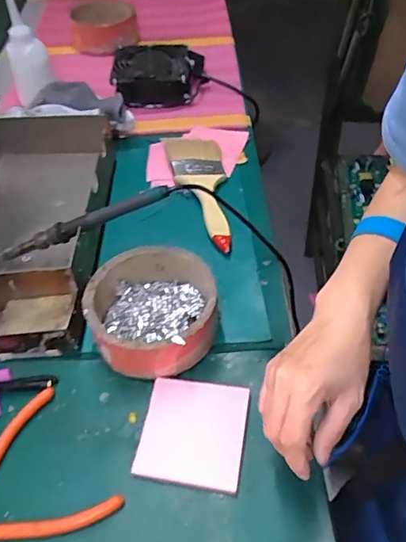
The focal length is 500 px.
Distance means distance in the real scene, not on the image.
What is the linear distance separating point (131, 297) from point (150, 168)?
8.64 inches

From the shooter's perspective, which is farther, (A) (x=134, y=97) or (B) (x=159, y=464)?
(A) (x=134, y=97)

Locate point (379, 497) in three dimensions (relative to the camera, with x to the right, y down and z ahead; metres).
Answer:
(0.151, 0.192, 0.429)

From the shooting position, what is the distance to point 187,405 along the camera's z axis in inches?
17.56

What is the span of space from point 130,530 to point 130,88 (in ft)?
1.959

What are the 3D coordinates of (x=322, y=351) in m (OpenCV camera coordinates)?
(0.081, 0.055, 0.340)

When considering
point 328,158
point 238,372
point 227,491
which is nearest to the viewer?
point 227,491

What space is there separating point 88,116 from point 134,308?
29.6 cm

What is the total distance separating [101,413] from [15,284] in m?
0.146

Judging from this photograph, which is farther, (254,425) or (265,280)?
(265,280)

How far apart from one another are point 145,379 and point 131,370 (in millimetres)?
18

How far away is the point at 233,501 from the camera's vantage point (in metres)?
0.397

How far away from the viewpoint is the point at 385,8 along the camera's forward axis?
2.625 ft

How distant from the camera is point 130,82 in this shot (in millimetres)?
752

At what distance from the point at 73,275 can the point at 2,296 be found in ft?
0.249

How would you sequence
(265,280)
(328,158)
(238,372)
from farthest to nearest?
(328,158), (265,280), (238,372)

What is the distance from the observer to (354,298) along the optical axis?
0.360m

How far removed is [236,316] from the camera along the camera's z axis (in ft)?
1.687

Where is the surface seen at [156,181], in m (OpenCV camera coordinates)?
(-0.062, -0.120, 0.660)

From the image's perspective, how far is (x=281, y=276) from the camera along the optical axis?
1.808 ft

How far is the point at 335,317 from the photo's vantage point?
358 millimetres

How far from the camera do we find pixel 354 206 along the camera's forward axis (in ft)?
3.403

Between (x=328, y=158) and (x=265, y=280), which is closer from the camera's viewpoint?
(x=265, y=280)
